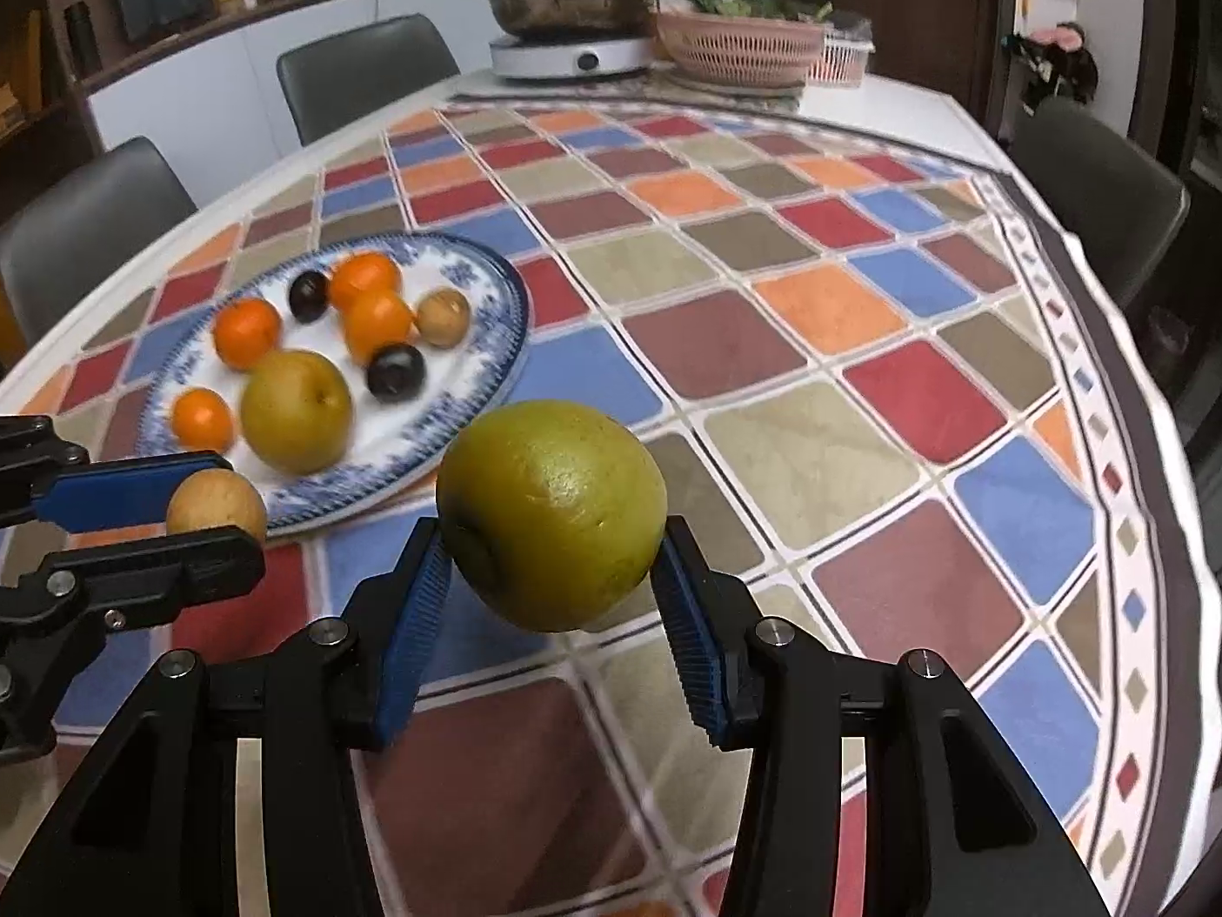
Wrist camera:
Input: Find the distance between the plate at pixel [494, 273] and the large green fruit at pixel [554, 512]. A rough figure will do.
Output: 208 mm.
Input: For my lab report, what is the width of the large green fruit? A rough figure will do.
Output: 44 mm.
